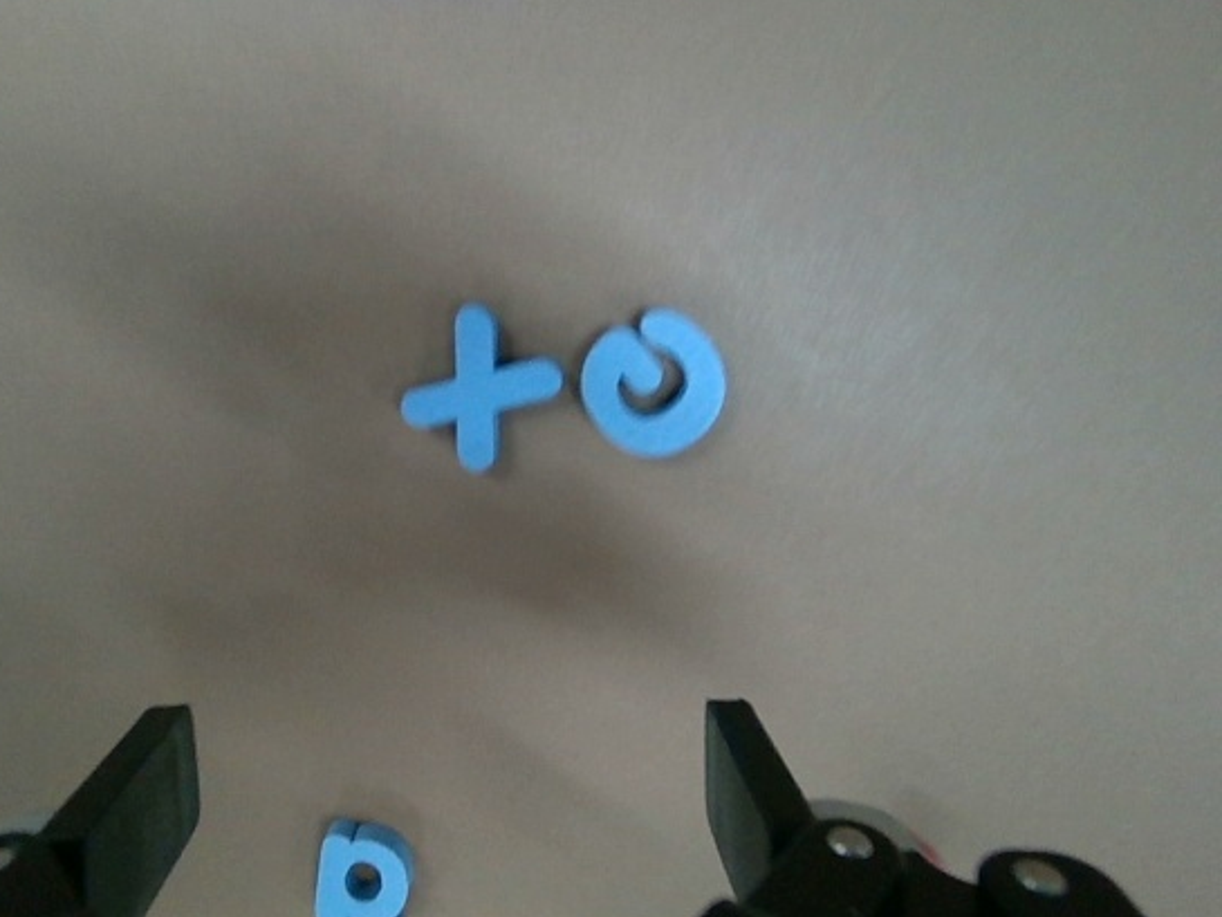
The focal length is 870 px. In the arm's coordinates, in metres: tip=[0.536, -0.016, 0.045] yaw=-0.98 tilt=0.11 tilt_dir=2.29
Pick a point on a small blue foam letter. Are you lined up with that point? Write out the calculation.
Small blue foam letter: at (366, 862)
Spot straight below the gripper: (486, 613)
Error right in the picture ≈ -0.033 m
Error up in the picture ≈ -0.068 m
Picture right, in the arm's axes = (cos(yaw), sin(yaw)) = (cos(-0.98), sin(-0.98)) = (0.557, -0.830)
Picture up, in the arm's axes = (-sin(yaw), cos(yaw)) = (0.830, 0.557)
Move = error right × picture right + error up × picture up = -0.033 × (0.557, -0.830) + (-0.068) × (0.830, 0.557) = (-0.075, -0.010) m
Target = tip + move = (0.536, -0.016) + (-0.075, -0.010) = (0.461, -0.026) m
Distance to move = √((-0.075)² + (-0.010)²) = 0.076 m
Lined up (within 0.02 m)? 0.076 ≥ 0.02, so no
